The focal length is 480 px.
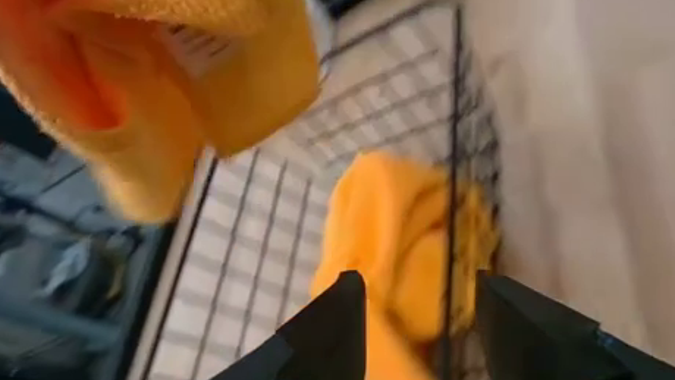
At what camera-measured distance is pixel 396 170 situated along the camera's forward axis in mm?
348

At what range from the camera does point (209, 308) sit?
517 millimetres

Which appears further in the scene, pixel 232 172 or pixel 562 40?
pixel 232 172

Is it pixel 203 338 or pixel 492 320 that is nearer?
pixel 492 320

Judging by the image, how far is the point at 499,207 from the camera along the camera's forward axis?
0.343m

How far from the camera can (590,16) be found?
1.239 ft

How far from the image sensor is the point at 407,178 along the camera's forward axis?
34.4cm

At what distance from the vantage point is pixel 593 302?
267 millimetres

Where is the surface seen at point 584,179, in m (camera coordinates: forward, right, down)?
(0.310, 0.167, -0.007)

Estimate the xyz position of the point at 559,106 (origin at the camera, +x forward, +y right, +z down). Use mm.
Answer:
(353, 169, -64)

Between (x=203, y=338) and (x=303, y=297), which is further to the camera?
(x=203, y=338)

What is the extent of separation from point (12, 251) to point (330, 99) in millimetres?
3094

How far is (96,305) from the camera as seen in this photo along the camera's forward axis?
283.2 centimetres

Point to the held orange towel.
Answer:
(143, 65)

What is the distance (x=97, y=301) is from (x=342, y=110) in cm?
279.6

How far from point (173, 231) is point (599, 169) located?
1.799 ft

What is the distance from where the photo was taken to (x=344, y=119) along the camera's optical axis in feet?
1.743

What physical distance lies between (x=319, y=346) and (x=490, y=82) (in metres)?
0.389
